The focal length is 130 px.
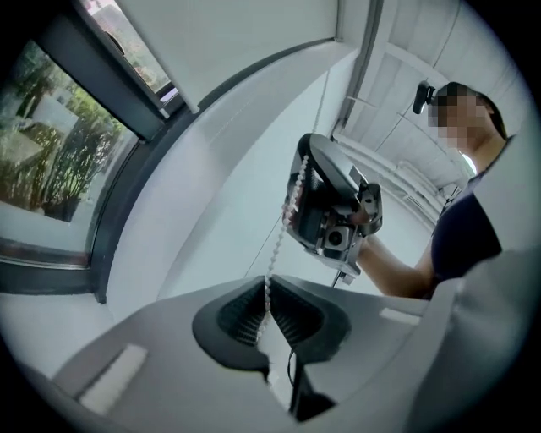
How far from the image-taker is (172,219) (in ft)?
0.704

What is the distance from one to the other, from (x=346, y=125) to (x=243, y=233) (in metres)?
1.941

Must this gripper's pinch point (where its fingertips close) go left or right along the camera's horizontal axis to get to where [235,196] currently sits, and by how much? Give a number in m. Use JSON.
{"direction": "left", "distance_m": 0.080}

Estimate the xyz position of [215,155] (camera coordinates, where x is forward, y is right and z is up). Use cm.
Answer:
(23.4, -10.7, 12.0)

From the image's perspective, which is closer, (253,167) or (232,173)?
(232,173)

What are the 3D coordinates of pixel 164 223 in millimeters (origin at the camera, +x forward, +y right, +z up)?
(216, -208, -19)

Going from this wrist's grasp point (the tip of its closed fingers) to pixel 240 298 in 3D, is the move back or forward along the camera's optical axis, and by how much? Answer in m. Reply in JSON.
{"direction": "back", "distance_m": 0.039}

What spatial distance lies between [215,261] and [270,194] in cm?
30.4

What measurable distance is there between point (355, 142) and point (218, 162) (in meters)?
1.925

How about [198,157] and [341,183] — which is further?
[198,157]

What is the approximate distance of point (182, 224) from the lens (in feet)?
0.686

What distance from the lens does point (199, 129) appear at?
269 mm

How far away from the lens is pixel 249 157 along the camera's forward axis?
0.790 feet

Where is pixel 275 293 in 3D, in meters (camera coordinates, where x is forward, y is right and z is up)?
(0.092, 0.006, -0.063)

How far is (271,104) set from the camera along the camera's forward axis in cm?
25.2

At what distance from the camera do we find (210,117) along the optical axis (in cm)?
27.6

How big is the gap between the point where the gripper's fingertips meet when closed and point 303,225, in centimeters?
7.4

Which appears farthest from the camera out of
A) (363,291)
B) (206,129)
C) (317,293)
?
(363,291)

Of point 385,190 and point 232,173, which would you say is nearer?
point 232,173

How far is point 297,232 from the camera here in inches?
6.21

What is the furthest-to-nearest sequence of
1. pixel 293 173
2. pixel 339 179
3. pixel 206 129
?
pixel 206 129
pixel 293 173
pixel 339 179

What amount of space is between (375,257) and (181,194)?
15.13 inches

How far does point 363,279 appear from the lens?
1459mm

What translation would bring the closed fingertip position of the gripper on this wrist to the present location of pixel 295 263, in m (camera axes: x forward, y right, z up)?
(1.500, 0.356, -0.597)

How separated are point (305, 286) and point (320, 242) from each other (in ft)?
0.315

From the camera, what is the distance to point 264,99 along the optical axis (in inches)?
10.30

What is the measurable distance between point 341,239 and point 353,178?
7.4cm
